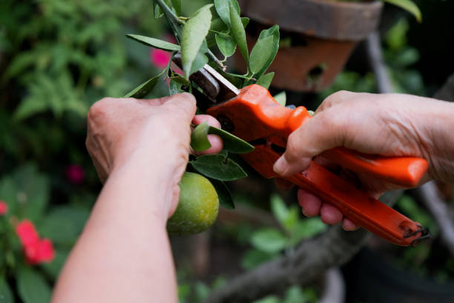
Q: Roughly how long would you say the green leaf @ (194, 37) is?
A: 0.044 m
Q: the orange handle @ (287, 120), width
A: 0.027 m
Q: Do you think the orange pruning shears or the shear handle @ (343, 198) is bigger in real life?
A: The orange pruning shears
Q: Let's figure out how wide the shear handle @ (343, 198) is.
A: 0.018 m
